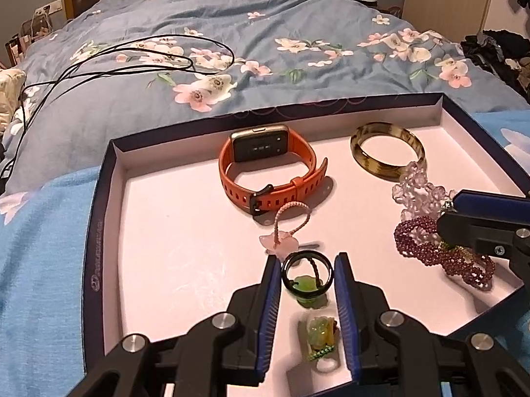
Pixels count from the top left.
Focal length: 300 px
### Distance, the pink charm near [281, 243] to the orange smartwatch near [251, 144]? Give it in mm. Number only.
80

### Tell me the width of the orange smartwatch in the real world. Give it in mm. Number only.
67

### Who is nearer to the camera, the orange smartwatch or the pink charm near [281, 243]?
pink charm

